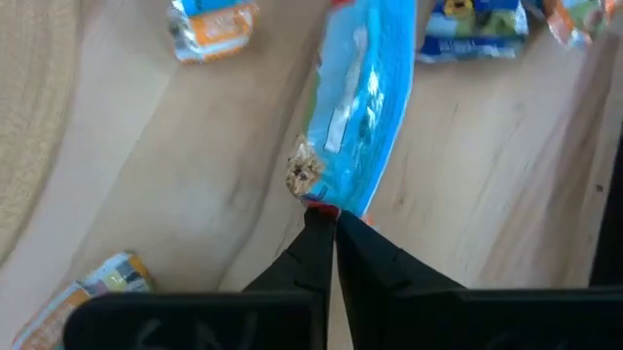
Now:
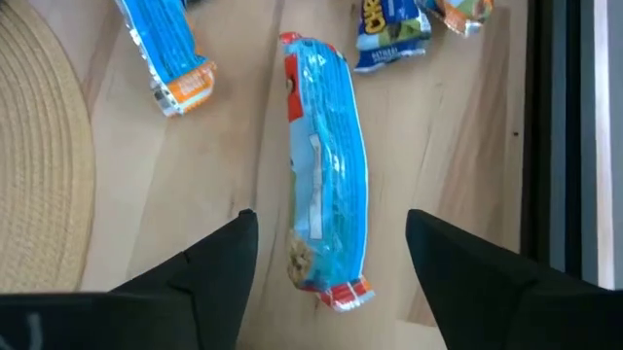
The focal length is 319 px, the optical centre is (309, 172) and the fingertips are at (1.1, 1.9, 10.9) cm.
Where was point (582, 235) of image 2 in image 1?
out of view
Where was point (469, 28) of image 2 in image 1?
[576, 40]
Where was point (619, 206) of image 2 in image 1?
out of view
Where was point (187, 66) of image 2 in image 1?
[222, 1]
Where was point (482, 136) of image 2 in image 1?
[559, 180]
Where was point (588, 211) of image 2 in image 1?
out of view
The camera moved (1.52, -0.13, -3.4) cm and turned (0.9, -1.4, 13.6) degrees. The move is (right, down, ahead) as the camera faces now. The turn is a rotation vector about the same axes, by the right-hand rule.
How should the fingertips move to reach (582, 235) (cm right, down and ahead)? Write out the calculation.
In image 1: out of view, so can't triangulate
Estimated depth ≈ 13.6 cm
Right of the camera ≈ 11.9 cm
Down from the camera ≈ 2.7 cm
Offset = (right, down, depth) - fingertips = (11.9, 2.7, 13.6) - (1.1, 1.9, 10.9) = (10.8, 0.8, 2.7) cm
Would closing now pinch that exact spot? no
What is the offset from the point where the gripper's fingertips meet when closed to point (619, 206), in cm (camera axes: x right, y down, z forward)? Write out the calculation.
In image 1: out of view, so can't triangulate
Estimated depth ≈ 14.4 cm
Right of the camera ≈ 14.2 cm
Down from the camera ≈ 1.6 cm
Offset = (right, down, depth) - fingertips = (14.2, 1.6, 14.4) - (1.1, 1.9, 10.9) = (13.1, -0.3, 3.5) cm
Would closing now pinch that exact spot? no
